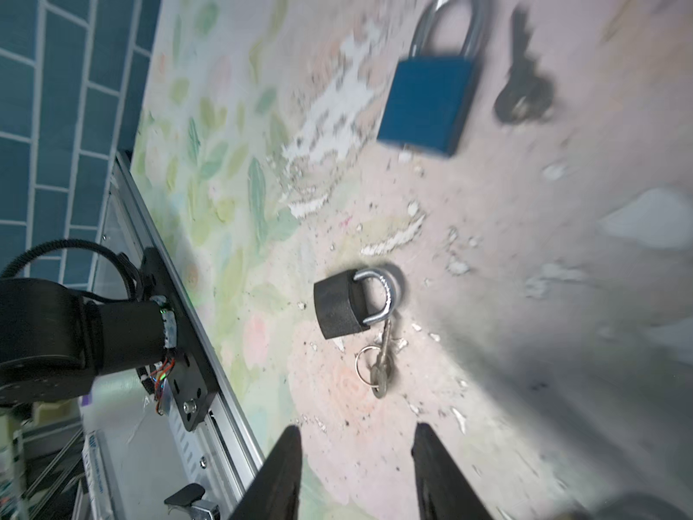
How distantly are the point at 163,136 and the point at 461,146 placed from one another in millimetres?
354

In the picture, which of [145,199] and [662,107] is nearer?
[662,107]

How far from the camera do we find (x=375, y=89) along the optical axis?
15.9cm

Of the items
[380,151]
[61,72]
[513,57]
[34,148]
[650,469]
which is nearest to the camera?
[650,469]

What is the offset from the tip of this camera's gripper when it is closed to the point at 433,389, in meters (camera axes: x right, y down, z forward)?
(0.040, 0.003, 0.043)

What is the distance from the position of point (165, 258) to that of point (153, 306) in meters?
0.066

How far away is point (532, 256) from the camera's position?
0.364 feet

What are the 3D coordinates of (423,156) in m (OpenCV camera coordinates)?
(0.037, -0.046, 0.141)

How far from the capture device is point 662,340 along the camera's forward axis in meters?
0.088

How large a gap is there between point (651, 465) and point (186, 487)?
0.344 metres

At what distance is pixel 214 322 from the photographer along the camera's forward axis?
10.68 inches

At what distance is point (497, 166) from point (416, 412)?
0.365 feet

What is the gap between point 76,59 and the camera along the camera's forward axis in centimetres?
38.6

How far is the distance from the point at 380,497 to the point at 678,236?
0.166 meters

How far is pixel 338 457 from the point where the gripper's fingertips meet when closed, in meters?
0.099

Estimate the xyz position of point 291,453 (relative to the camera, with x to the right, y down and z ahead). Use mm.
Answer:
(-15, 50, 79)

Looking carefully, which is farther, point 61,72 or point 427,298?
point 61,72

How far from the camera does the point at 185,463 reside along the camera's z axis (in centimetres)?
30.2

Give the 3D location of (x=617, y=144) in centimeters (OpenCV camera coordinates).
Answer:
(9.0, -3.6, 9.6)

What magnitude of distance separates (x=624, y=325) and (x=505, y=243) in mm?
45

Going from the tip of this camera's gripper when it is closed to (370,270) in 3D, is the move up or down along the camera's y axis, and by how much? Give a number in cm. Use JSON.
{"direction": "up", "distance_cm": 4.9}

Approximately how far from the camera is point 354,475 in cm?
16.4

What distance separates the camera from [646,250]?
0.091 metres

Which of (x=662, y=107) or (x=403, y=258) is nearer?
(x=662, y=107)

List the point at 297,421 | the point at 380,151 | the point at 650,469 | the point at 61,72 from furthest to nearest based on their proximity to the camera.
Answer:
the point at 61,72 → the point at 297,421 → the point at 380,151 → the point at 650,469

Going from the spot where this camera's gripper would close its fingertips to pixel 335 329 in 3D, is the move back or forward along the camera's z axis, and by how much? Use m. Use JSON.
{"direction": "forward", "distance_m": 0.067}

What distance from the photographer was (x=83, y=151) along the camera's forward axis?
0.443 m
